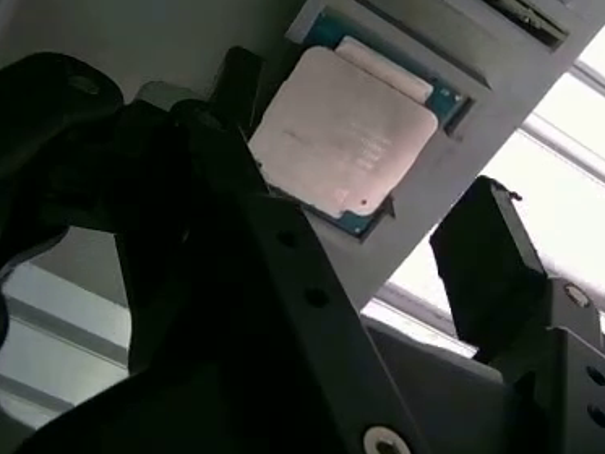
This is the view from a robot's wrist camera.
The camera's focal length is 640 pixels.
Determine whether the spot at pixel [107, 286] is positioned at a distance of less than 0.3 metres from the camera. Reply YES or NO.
YES.
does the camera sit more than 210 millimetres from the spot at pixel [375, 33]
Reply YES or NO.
NO.
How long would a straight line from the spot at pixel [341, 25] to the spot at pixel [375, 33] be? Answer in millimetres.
9 millimetres.
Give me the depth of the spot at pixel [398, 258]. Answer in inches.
8.5 inches.
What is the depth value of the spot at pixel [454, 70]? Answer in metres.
0.168 metres.
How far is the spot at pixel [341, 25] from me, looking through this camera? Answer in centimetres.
16.3 centimetres.
